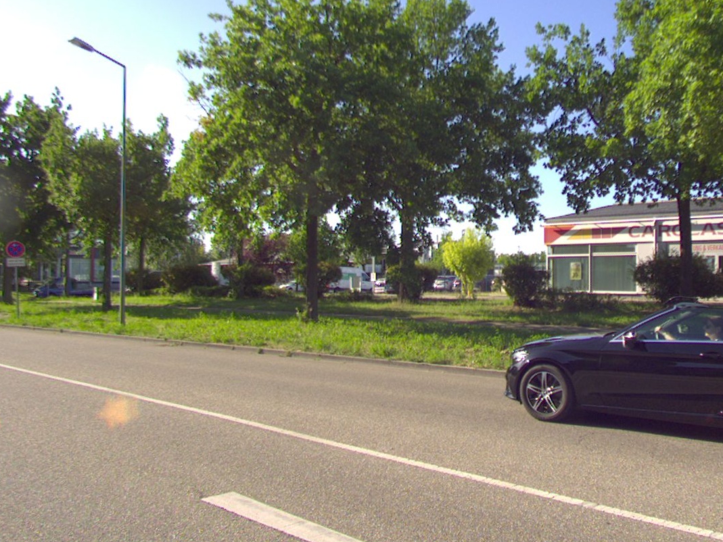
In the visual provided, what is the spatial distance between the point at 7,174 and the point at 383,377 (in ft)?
92.2

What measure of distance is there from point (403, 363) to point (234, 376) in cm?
322

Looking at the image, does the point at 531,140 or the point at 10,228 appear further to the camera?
the point at 10,228

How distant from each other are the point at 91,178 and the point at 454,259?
780 inches

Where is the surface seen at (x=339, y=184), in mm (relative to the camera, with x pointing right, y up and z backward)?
(-455, 1877, -15240)

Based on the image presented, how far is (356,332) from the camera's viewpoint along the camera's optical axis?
17.4 m

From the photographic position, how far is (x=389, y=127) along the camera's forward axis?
18.7 meters

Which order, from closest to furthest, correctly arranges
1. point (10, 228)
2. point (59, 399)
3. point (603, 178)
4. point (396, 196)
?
point (59, 399)
point (396, 196)
point (603, 178)
point (10, 228)

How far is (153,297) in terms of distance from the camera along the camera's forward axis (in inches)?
1799

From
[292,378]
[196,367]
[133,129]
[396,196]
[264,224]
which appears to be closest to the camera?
[292,378]

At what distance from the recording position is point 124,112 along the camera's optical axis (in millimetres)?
22533

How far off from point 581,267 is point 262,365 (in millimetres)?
24306

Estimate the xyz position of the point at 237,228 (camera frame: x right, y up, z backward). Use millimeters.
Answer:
(-3445, 1193, -19733)

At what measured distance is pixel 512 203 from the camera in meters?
24.7

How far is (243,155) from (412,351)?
5.97 m

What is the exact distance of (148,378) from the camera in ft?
38.2

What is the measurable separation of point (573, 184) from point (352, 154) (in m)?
9.65

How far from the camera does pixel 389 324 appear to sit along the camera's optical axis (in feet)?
68.1

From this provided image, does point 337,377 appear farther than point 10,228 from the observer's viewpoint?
No

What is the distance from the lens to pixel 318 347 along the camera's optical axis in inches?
593

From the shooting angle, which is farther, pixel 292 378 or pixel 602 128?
pixel 602 128

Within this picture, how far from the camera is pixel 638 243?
31552 millimetres

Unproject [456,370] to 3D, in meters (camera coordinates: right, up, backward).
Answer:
(1.71, -1.73, -12.02)
